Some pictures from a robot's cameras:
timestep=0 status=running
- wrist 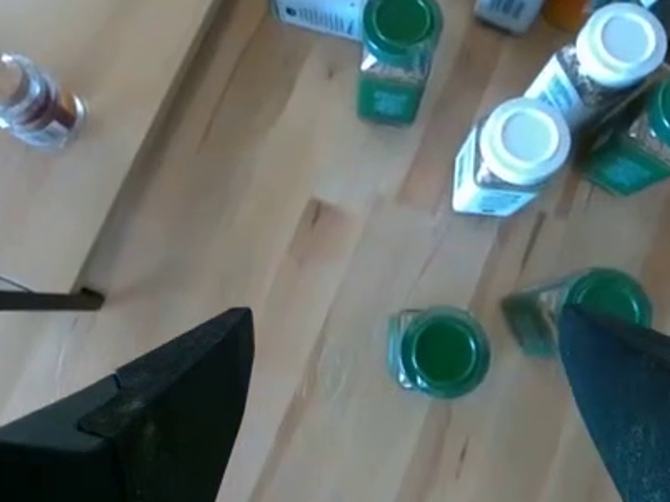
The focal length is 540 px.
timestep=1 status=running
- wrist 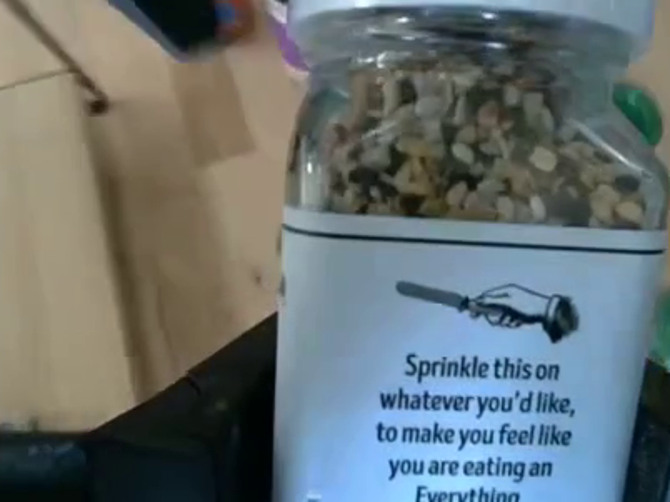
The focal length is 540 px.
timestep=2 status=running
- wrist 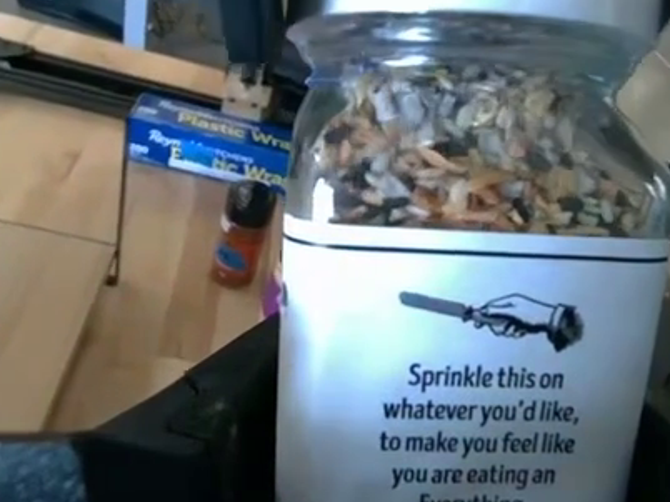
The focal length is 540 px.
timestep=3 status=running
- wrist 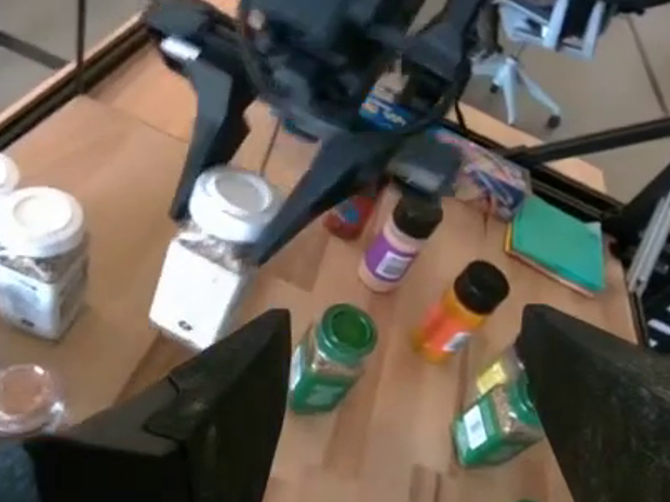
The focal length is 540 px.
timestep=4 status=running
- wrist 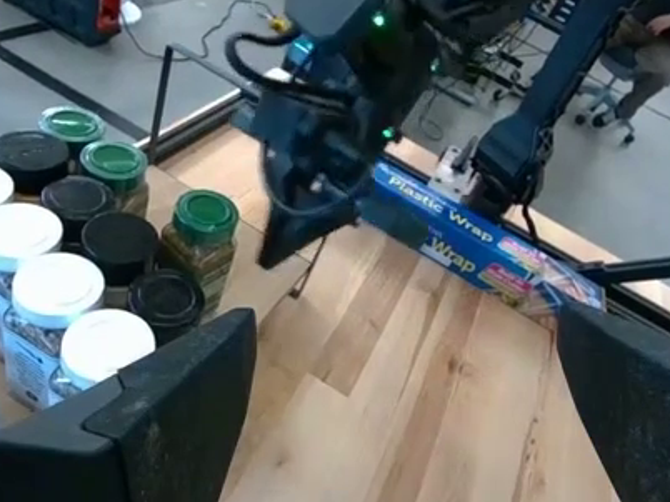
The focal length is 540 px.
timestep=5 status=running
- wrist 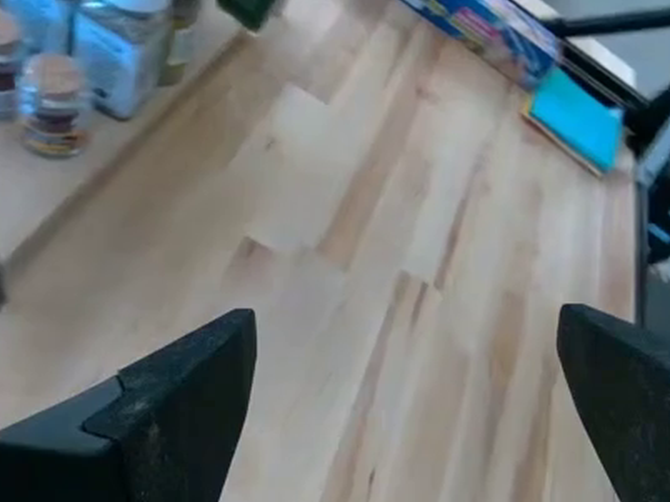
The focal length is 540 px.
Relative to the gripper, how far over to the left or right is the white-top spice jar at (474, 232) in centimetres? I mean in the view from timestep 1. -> right by 0.3
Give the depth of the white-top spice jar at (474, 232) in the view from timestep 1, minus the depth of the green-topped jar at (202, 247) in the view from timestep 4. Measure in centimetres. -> -30.6
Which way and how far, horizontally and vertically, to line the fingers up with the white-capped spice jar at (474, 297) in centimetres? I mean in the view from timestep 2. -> right by 0.2 and up by 3.1
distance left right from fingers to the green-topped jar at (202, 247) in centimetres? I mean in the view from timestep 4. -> left by 11.1
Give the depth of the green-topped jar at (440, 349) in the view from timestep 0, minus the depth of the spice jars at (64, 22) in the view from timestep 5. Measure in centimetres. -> -6.3
